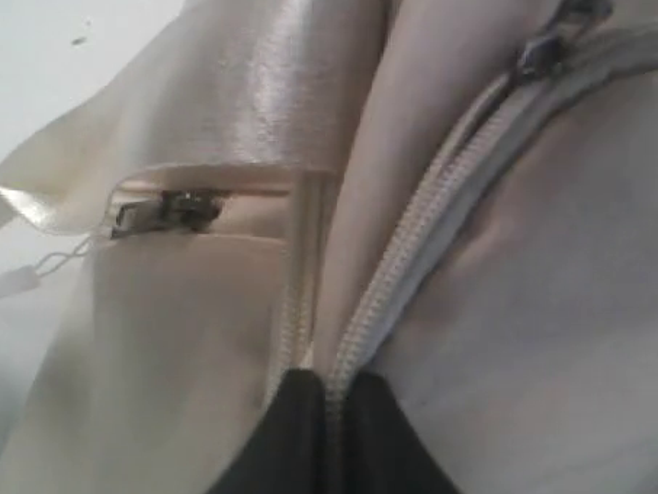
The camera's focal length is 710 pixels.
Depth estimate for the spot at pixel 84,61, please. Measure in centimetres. 25.6
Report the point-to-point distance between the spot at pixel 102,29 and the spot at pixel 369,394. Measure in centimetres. 20.4
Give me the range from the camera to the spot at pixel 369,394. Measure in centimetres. 10.7
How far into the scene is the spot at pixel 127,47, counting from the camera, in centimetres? 26.2
